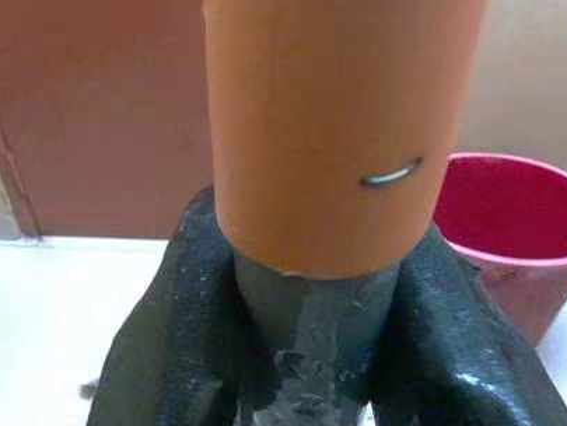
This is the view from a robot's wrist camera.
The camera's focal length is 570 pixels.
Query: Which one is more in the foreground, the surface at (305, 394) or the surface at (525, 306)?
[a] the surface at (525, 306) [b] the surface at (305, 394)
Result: [b]
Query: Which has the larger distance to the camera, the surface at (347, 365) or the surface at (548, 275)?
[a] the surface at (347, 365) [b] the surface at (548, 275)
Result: [b]
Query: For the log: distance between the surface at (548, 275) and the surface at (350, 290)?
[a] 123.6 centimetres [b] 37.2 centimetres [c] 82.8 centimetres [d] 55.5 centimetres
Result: [c]
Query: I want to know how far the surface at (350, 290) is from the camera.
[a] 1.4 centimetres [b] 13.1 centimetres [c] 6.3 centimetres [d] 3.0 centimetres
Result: [c]
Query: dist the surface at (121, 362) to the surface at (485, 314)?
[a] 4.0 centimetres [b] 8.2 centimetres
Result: [a]
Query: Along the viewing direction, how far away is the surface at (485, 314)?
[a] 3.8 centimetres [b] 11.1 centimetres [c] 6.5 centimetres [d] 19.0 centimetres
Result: [c]
